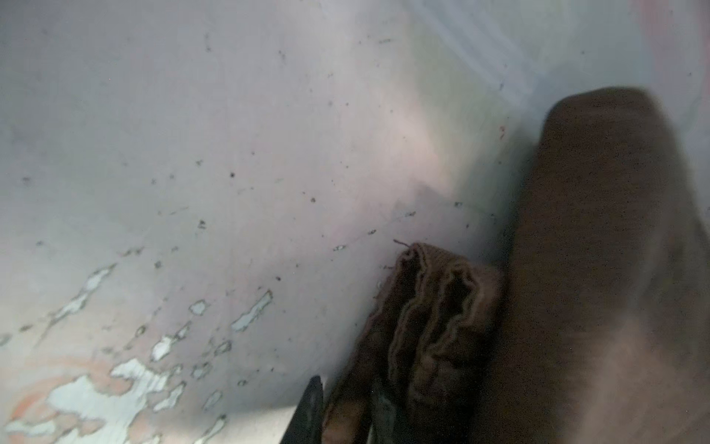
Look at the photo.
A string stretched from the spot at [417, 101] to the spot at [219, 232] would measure 82 millimeters.
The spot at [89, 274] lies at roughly 71 millimeters from the camera.
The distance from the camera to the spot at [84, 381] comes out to 74 millimeters.
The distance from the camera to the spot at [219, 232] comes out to 79 millimeters.
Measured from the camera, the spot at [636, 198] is 71 millimeters away.
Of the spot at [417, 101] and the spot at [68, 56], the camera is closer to the spot at [68, 56].
